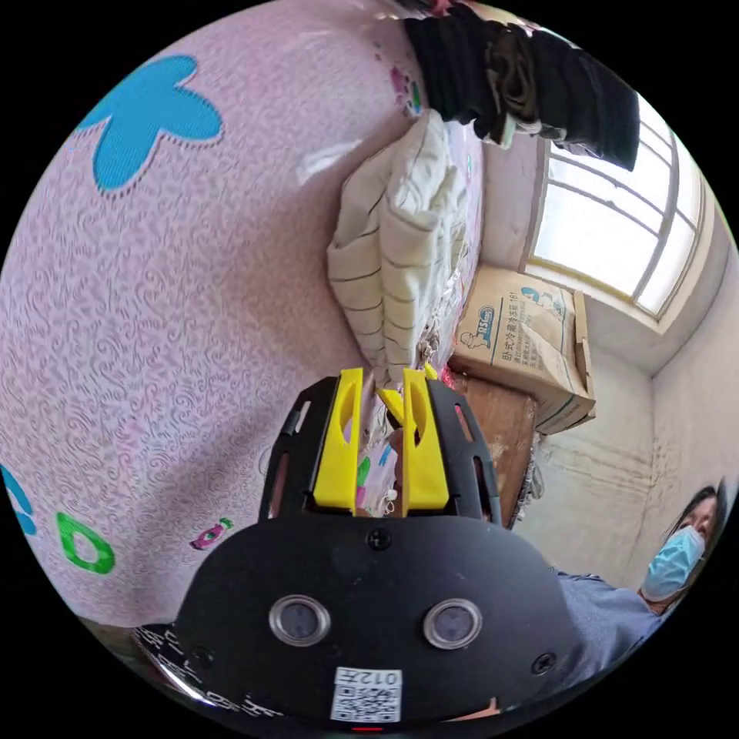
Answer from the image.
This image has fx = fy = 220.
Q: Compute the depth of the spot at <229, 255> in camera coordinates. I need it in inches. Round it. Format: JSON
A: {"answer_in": 3}
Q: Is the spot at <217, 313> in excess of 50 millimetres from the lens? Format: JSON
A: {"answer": true}
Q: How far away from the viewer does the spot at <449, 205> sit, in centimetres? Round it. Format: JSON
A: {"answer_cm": 20}
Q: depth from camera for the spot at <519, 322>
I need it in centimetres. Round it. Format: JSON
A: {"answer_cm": 112}
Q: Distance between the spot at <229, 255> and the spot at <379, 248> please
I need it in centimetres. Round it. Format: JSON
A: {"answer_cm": 9}
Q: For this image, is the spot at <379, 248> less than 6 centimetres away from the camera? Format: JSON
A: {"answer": false}
